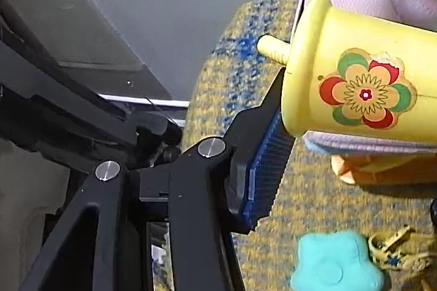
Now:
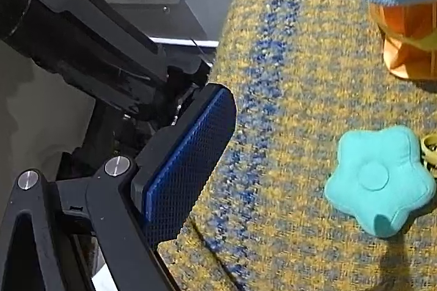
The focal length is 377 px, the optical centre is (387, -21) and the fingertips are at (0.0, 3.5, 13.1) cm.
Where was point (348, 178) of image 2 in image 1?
[309, 275]
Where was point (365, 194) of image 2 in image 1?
[325, 287]
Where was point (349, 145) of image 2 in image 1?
[307, 248]
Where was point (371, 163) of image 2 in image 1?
[327, 262]
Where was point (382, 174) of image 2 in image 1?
[337, 272]
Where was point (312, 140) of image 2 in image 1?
[275, 239]
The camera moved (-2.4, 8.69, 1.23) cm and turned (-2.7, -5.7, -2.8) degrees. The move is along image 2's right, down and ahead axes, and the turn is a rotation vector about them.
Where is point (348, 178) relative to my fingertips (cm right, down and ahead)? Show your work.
Same point in image 1: (309, 275)
Lens distortion: too large to triangulate
Depth ≈ 23.1 cm
Right of the camera ≈ -2.7 cm
Down from the camera ≈ 13.6 cm
Offset = (right, down, depth) − fingertips = (-2.7, 13.6, 23.1) − (0.0, 3.5, 13.1) = (-2.7, 10.1, 10.0) cm
Between the fingers? no
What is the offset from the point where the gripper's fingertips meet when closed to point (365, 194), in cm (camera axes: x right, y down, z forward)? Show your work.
Same point in image 1: (325, 287)
Lens distortion: too large to triangulate
Depth ≈ 22.3 cm
Right of the camera ≈ -1.5 cm
Down from the camera ≈ 14.4 cm
Offset = (right, down, depth) − fingertips = (-1.5, 14.4, 22.3) − (0.0, 3.5, 13.1) = (-1.5, 10.9, 9.2) cm
Between the fingers? no
